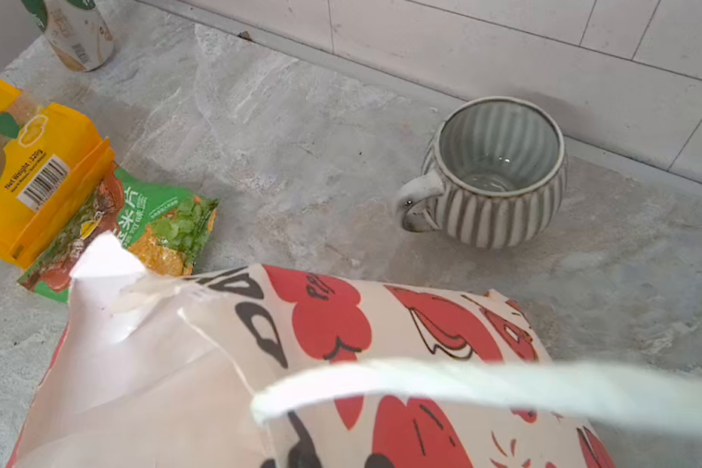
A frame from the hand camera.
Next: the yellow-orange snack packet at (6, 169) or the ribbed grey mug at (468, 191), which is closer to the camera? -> ribbed grey mug
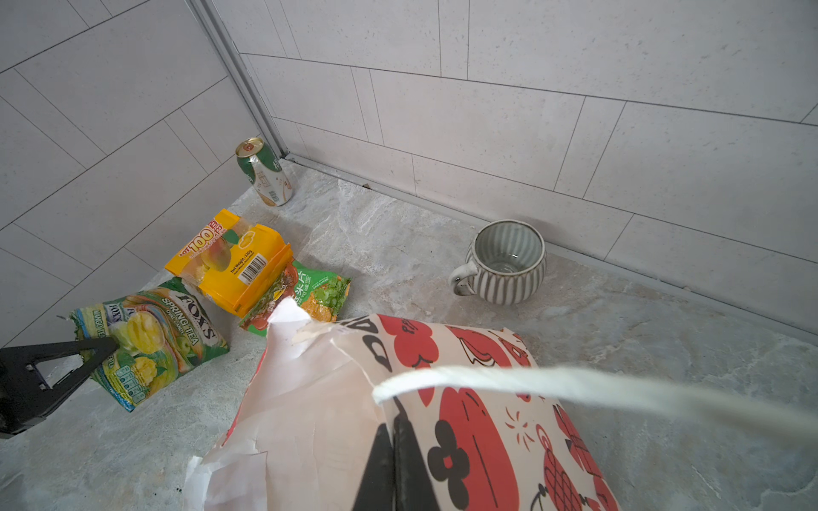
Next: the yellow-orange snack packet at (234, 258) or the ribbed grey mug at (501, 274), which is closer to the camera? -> ribbed grey mug
